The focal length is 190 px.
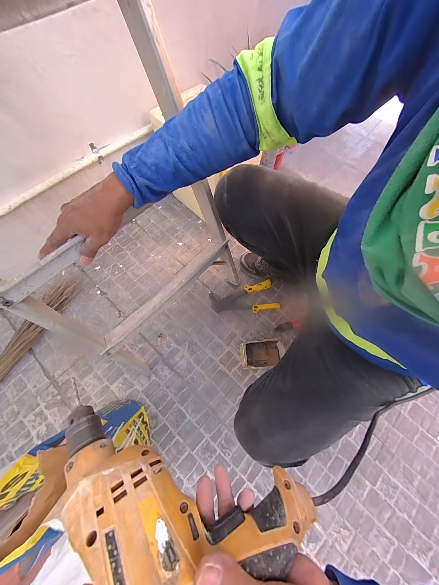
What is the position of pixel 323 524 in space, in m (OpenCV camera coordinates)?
(0.294, 0.653, 0.547)

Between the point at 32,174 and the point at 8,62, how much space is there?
222 millimetres

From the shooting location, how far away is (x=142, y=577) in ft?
0.439

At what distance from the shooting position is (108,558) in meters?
0.139

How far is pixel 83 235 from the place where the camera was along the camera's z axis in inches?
11.43

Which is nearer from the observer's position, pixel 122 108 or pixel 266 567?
pixel 266 567

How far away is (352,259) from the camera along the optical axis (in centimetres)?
24.0

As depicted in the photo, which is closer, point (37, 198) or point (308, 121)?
point (308, 121)

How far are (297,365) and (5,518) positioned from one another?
483 millimetres

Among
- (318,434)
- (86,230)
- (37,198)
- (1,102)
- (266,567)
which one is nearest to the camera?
(266,567)

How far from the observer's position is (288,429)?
352mm

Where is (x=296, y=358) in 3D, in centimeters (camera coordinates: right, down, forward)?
(16.9, 14.4, 42.5)

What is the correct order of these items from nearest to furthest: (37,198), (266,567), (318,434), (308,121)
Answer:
(266,567)
(308,121)
(318,434)
(37,198)

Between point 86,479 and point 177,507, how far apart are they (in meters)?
0.082

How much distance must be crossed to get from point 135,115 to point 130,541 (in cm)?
93.5

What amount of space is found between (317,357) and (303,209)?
0.303 meters

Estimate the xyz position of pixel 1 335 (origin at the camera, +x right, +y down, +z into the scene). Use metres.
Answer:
(-0.783, 0.154, 0.697)

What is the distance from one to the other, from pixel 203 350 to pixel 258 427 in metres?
0.353

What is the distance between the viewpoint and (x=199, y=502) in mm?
187

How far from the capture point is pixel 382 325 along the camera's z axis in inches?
8.72

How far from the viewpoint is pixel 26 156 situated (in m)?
0.505

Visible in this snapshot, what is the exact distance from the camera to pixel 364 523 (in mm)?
545

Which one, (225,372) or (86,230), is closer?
(86,230)
